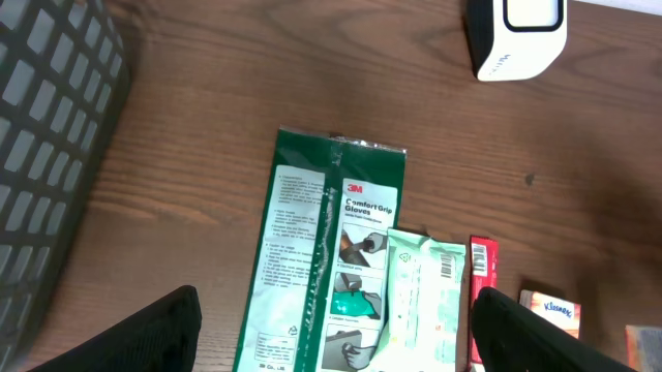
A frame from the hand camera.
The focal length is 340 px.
Does the end effector need a leftward or rightward shift to align with the red packet at (483, 246)? Reply in plain English.
Looks like right.

How much more forward travel do the fingers need to be level with the red packet at (483, 246)? Reply in plain English.
22.1cm more.

